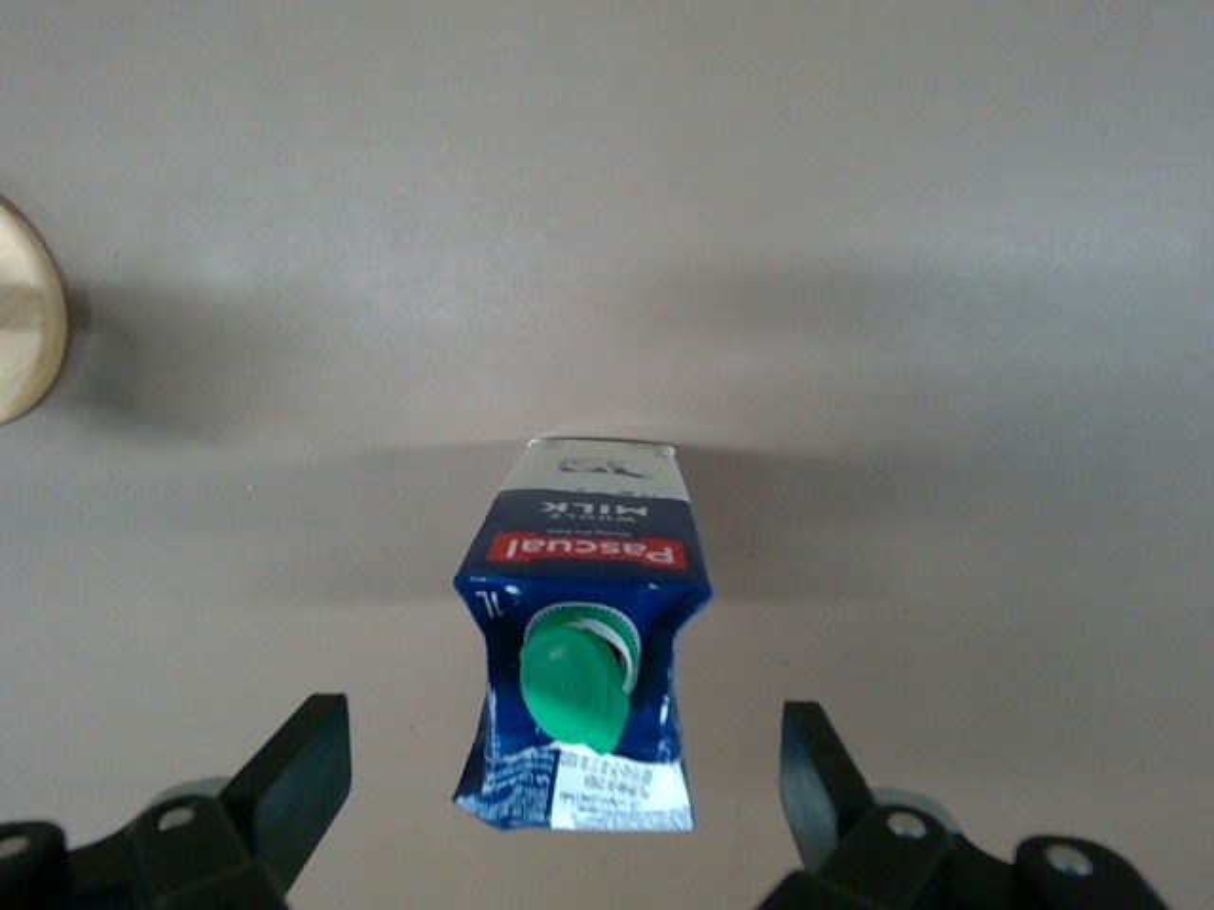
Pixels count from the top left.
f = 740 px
the round green cap at pixel [571, 673], width
(in inches) Tell me briefly.
roughly 1.1 inches
Checking: how far is the wooden disc at pixel [31, 292] from the round green cap at pixel [571, 673], in inches? Tell me briefly.
Around 13.9 inches, point to point.
Please tell me the depth of the wooden disc at pixel [31, 292] as seen from the camera. (in inches) Tell me briefly.
Maybe 14.1 inches.
